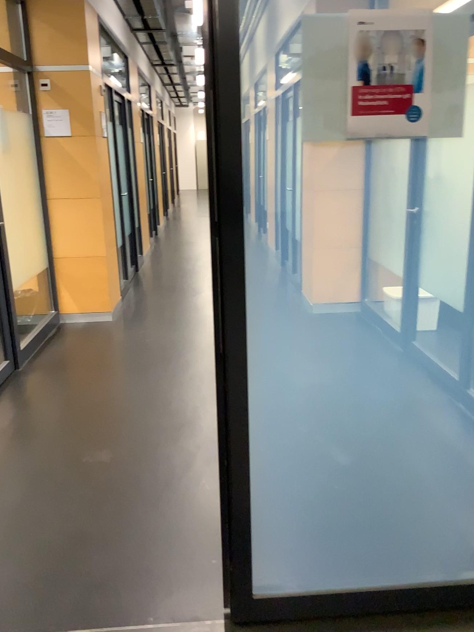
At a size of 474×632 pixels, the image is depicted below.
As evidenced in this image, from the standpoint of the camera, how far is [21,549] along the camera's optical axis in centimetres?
218

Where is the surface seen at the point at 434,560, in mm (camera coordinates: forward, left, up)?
(1794, -609, -755)

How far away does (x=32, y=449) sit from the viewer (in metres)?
2.92

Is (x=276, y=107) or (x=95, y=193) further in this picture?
(x=95, y=193)

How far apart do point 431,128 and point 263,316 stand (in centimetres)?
64

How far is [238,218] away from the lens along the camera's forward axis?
1.48 meters

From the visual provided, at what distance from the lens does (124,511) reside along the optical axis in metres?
2.39

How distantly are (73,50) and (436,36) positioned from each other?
12.9ft

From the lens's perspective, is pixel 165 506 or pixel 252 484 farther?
pixel 165 506

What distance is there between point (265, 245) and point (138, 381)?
7.92 feet

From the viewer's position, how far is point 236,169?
1443mm

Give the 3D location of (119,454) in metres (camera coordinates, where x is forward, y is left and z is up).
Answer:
(2.84, 0.57, -0.68)

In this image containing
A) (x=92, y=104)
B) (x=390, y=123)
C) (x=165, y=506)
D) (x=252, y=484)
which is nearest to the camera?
(x=390, y=123)

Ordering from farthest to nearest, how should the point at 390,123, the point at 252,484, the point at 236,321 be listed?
the point at 252,484
the point at 236,321
the point at 390,123

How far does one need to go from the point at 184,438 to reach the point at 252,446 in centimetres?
141

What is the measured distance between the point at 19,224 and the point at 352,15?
3066 millimetres

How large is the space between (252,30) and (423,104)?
0.45 meters

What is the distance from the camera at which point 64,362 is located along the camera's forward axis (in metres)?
4.11

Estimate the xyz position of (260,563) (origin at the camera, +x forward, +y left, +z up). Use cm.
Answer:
(175, -7, -74)

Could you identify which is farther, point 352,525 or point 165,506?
point 165,506

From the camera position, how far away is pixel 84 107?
4614 mm

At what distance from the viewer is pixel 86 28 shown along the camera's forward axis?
4.50 meters

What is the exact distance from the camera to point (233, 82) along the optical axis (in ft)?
4.51
